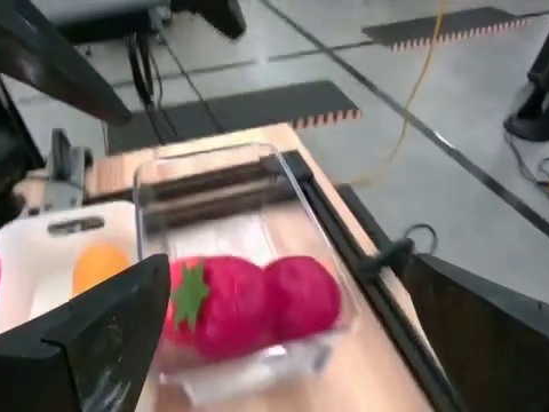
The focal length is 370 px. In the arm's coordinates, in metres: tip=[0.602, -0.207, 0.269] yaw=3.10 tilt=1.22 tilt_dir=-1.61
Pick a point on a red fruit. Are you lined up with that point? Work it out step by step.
Red fruit: at (302, 286)
Where the gripper would land if it went straight down: below the picture
Error right in the picture ≈ 0.023 m
Error up in the picture ≈ 0.094 m
Picture right, in the arm's axes = (cos(yaw), sin(yaw)) = (cos(3.10), sin(3.10)) = (-0.999, 0.042)
Picture up, in the arm's axes = (-sin(yaw), cos(yaw)) = (-0.042, -0.999)
Move = error right * picture right + error up * picture up = 0.023 * (-0.999, 0.042) + 0.094 * (-0.042, -0.999) = (-0.027, -0.093) m
New position = tip + move = (0.602, -0.207) + (-0.027, -0.093) = (0.575, -0.300) m
Length of the move = sqrt((-0.027)^2 + (-0.093)^2) = 0.097 m
Lined up (within 0.02 m)? 0.097 >= 0.02, so no
